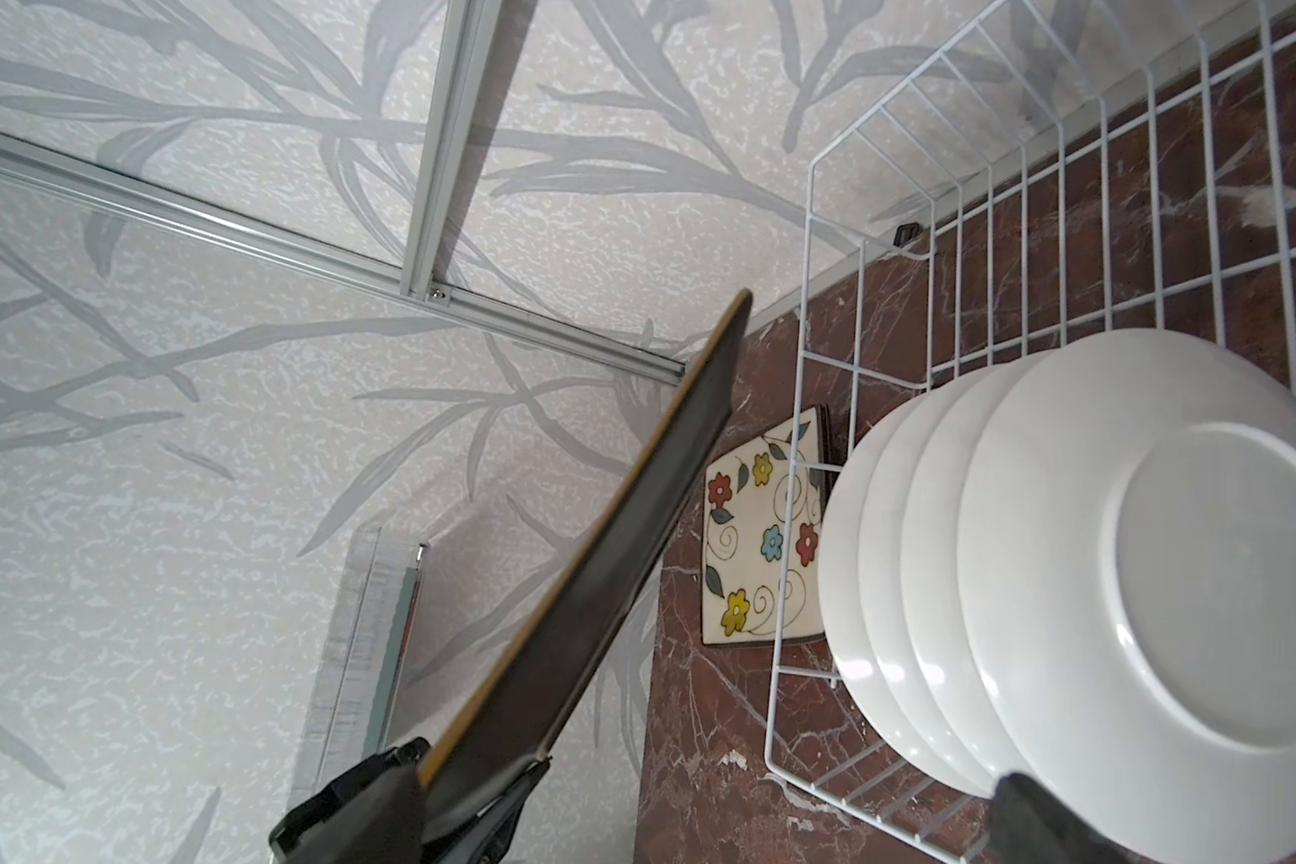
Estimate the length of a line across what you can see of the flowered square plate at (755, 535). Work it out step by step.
Real size ≈ 21.0 cm
Edge pixels: (762, 642), (765, 432)
Size in the image = √((765 - 762)² + (642 - 432)²) = 210 px
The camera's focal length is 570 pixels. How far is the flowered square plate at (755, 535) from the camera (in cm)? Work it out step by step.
Depth = focal length × real size / size in the image = 570 × 21.0 / 210 = 57.0 cm
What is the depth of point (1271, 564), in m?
0.212
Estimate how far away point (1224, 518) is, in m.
0.212
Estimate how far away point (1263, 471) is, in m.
0.218
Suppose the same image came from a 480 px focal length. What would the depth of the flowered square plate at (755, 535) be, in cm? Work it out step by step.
Depth = focal length × real size / size in the image = 480 × 21.0 / 210 = 48.0 cm
